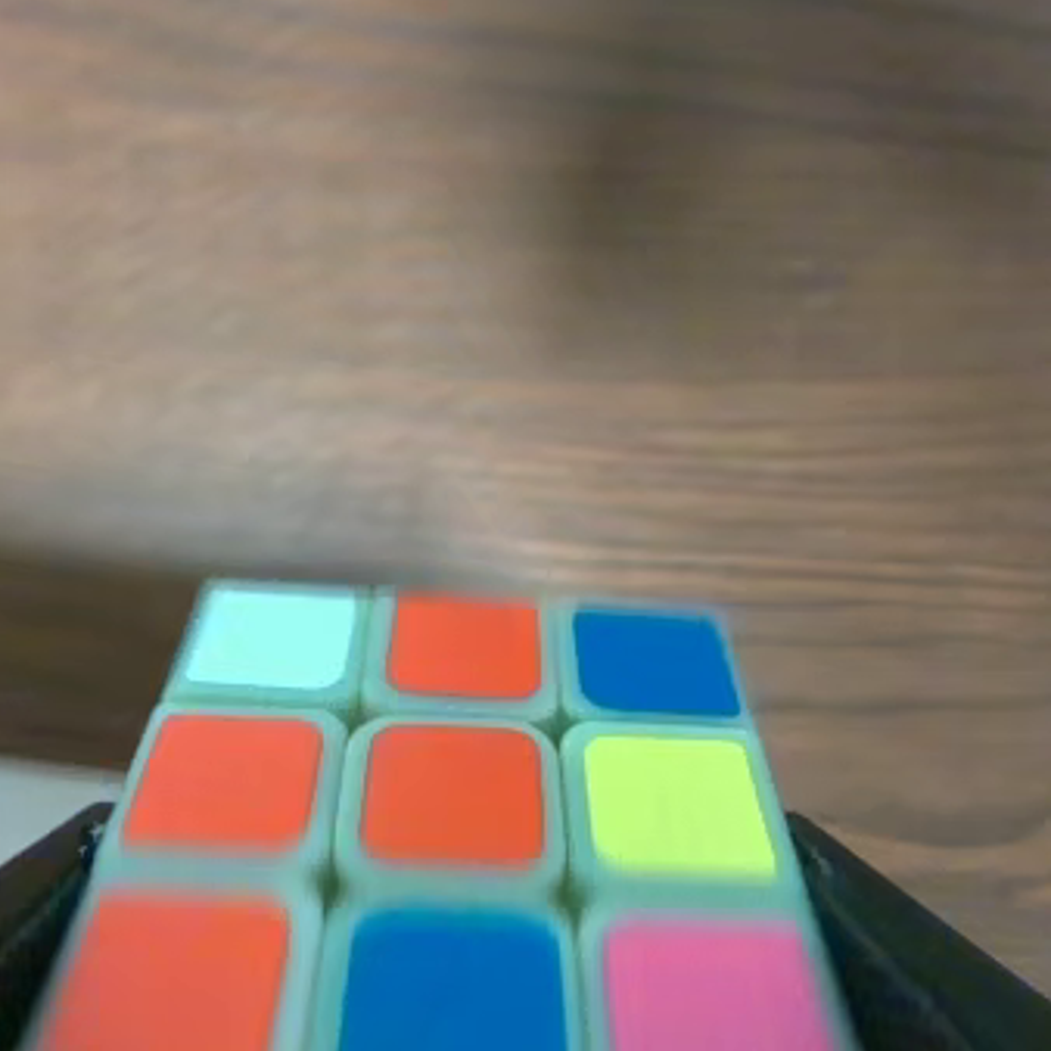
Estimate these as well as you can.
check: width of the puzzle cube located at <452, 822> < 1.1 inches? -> yes
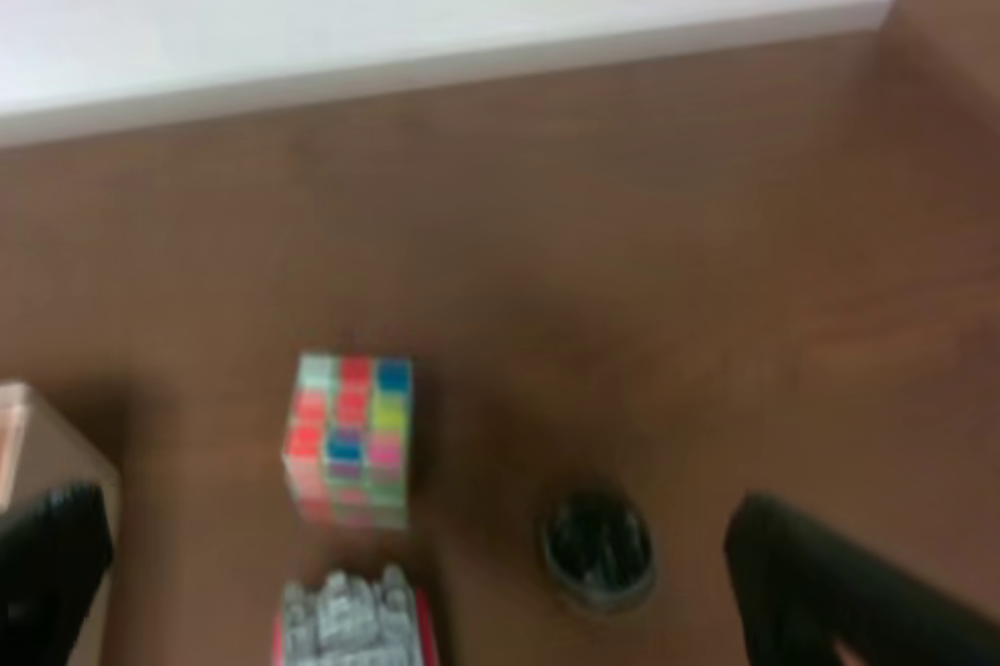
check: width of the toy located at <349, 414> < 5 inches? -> yes
